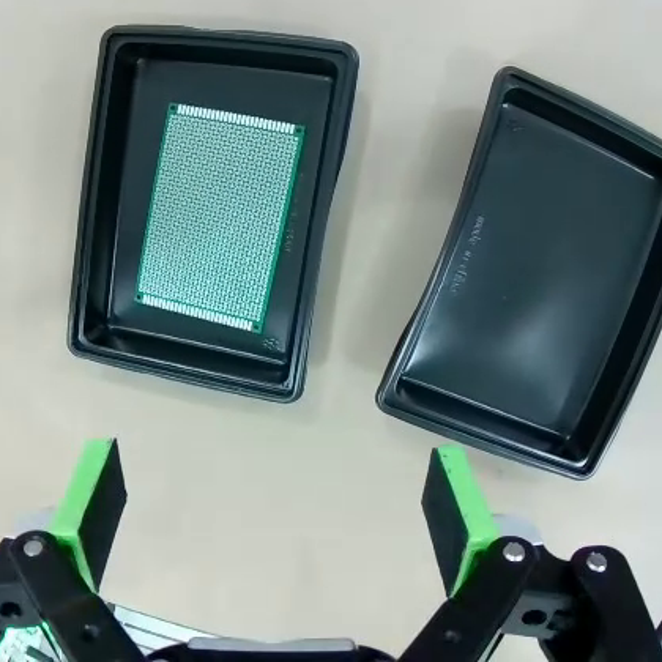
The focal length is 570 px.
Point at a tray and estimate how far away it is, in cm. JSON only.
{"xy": [122, 189], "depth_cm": 32.2}
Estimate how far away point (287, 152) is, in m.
0.302
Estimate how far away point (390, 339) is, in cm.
31.3
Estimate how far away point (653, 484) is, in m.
0.296
